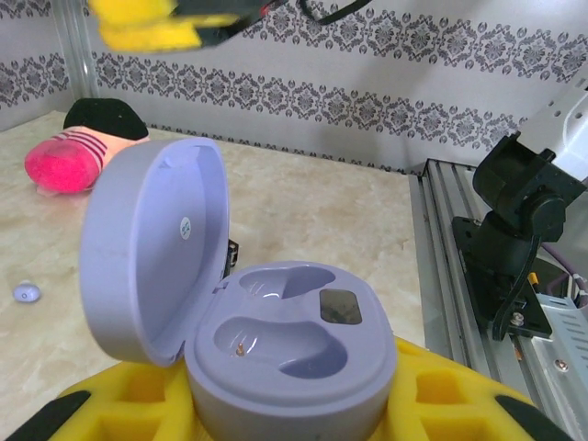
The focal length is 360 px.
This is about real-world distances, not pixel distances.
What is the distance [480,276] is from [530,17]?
0.426m

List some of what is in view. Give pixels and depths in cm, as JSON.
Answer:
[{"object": "case", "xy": [276, 340], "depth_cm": 7.2}]

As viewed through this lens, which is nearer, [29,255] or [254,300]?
[254,300]

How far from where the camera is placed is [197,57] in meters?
0.693

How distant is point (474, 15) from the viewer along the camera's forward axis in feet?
1.832

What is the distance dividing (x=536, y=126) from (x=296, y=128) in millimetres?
450

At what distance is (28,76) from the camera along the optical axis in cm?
65.4

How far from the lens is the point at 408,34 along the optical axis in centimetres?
59.2

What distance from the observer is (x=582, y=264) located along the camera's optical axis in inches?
18.29

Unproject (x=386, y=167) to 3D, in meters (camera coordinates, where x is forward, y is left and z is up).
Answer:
(0.722, -0.197, 0.112)

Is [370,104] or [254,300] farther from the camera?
[370,104]

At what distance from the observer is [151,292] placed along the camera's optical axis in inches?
2.76

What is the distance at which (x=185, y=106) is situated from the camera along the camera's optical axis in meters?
0.754

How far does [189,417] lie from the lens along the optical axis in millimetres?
59

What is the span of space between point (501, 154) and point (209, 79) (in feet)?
1.806

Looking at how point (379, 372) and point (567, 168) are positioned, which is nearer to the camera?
point (379, 372)

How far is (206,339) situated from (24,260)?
1.333ft

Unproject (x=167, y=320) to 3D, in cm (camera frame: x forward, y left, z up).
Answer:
(7.4, 2.5, -2.0)
